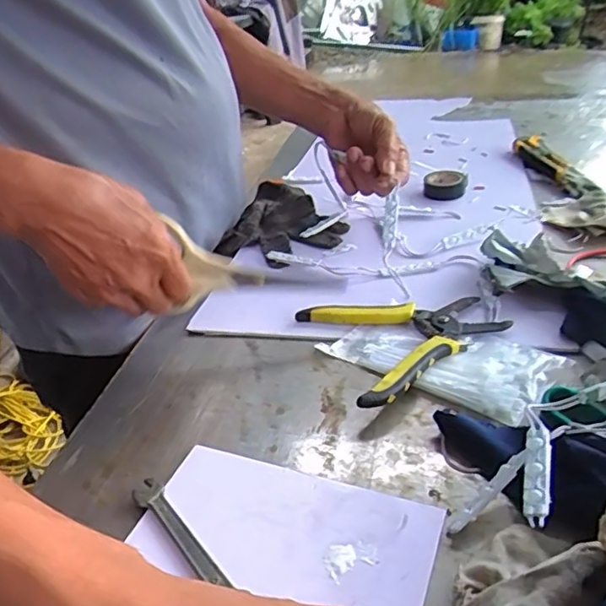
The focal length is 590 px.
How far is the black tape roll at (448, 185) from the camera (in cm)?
72.1
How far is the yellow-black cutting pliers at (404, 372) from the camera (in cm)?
47.1
